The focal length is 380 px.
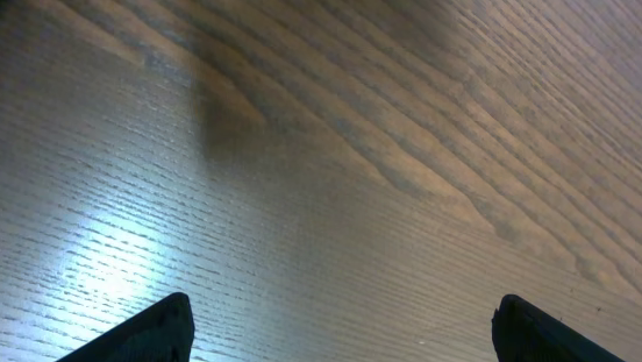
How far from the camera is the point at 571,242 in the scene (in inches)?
10.32

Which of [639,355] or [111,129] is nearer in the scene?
[111,129]

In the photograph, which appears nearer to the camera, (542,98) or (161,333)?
(161,333)

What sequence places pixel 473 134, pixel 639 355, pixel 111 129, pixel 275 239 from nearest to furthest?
pixel 111 129 < pixel 275 239 < pixel 473 134 < pixel 639 355

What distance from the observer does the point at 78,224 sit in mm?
178

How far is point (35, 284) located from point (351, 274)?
0.15 m

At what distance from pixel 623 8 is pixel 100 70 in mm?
310

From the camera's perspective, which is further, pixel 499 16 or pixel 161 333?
pixel 499 16

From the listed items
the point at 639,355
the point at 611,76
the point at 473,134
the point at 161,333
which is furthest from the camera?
the point at 639,355

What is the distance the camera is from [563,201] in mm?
253

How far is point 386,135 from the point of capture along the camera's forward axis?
0.687ft

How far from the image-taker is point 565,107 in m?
0.24

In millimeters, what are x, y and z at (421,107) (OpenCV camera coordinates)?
(57, -42, 212)

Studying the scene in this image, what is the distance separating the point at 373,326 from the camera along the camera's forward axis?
0.756ft

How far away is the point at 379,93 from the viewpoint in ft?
0.67

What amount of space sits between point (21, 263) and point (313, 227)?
13.5 centimetres

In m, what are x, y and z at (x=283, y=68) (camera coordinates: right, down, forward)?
(-0.018, -0.056, 0.188)

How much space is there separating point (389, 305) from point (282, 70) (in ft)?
0.49

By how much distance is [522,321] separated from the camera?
7.9 cm

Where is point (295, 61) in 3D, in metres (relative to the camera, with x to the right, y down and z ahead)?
(-0.012, -0.060, 0.190)

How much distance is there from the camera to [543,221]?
251mm

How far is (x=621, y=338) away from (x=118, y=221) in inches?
14.94

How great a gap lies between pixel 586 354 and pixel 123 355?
0.08m
